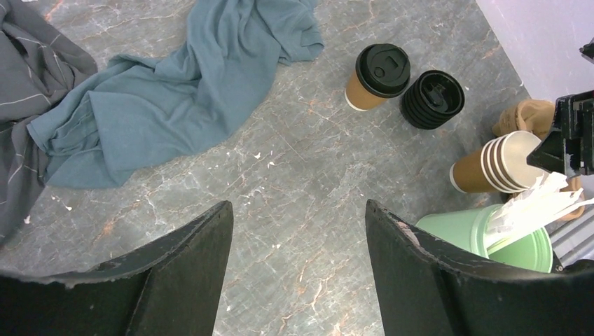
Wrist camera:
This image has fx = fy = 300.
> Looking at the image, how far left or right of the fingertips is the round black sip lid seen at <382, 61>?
12.5 cm right.
